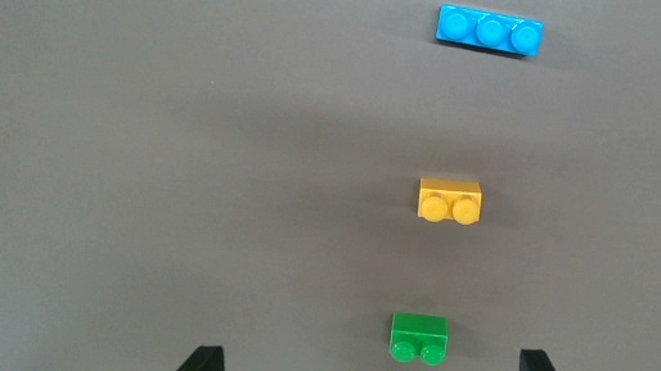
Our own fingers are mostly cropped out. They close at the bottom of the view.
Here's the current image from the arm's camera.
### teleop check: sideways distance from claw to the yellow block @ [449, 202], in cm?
Probably 5 centimetres to the right.

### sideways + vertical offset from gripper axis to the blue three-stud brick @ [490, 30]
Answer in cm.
The gripper should go 9 centimetres to the right and 16 centimetres up.

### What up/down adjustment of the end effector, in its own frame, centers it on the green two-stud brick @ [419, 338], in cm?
The TCP, moving up or down in the gripper frame to center on the green two-stud brick @ [419, 338], needs to go 16 centimetres down.

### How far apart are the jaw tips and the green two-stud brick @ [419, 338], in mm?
Distance is 406 millimetres.

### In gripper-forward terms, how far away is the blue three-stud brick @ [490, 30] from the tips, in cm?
Approximately 29 centimetres.

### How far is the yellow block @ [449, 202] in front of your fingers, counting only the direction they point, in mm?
About 335 millimetres.

